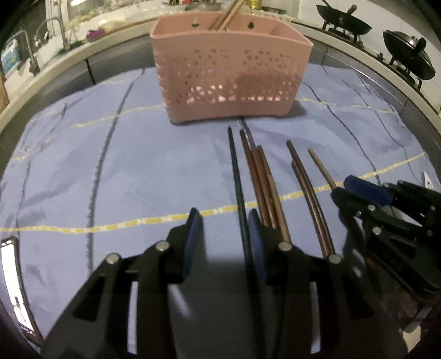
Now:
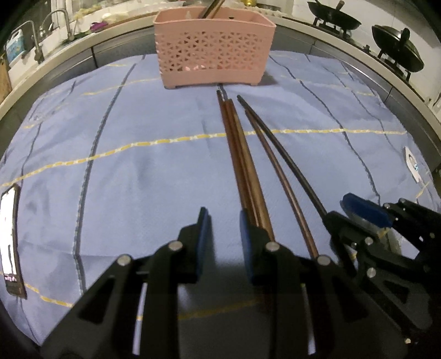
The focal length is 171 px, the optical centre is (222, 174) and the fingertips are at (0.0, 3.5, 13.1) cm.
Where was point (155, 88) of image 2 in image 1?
[158, 121]
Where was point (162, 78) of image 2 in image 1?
[168, 112]
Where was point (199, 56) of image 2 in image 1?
[214, 83]
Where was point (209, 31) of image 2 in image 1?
[226, 49]
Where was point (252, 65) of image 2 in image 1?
[281, 93]
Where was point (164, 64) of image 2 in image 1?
[169, 94]
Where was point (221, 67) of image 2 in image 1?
[242, 97]
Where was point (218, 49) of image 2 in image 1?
[239, 73]
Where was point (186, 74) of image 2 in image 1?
[198, 107]
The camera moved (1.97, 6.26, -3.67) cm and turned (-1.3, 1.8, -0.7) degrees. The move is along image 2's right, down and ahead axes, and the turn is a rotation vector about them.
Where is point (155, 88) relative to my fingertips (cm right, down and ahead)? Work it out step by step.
In image 1: (158, 121)
Lens distortion: too large to triangulate
Depth by eye: about 21.7 cm
Right of the camera: about -10.1 cm
Down from the camera: about -12.7 cm
Offset = (right, down, depth) - fingertips = (-10.1, -12.7, 21.7) - (0.0, 3.5, 13.1) = (-10.1, -16.2, 8.6) cm
Between the fingers? no
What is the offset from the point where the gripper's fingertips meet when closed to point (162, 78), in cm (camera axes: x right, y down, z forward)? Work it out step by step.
In image 1: (168, 112)
Lens distortion: too large to triangulate
Depth by eye: about 20.4 cm
Right of the camera: about -8.5 cm
Down from the camera: about -13.4 cm
Offset = (right, down, depth) - fingertips = (-8.5, -13.4, 20.4) - (0.0, 3.5, 13.1) = (-8.5, -16.9, 7.3) cm
Between the fingers? no
